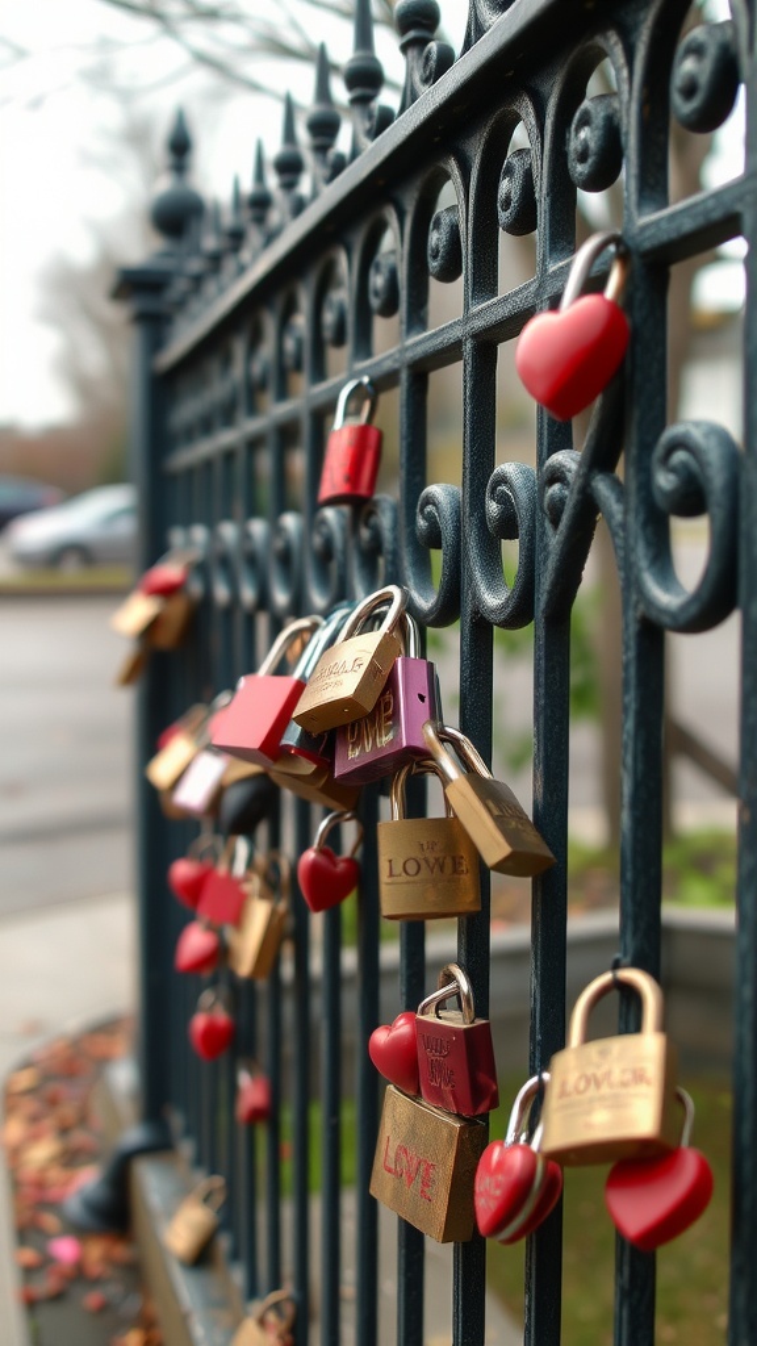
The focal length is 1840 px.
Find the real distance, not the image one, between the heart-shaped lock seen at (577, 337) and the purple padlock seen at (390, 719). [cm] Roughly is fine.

20 cm

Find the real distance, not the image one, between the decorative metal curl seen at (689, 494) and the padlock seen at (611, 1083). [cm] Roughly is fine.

19 cm

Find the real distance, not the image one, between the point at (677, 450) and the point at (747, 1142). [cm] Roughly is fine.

22 cm

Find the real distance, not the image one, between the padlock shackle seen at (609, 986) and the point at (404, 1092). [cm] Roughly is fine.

18 cm

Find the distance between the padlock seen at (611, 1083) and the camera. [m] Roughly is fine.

0.58 m

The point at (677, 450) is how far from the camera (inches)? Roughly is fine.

23 in

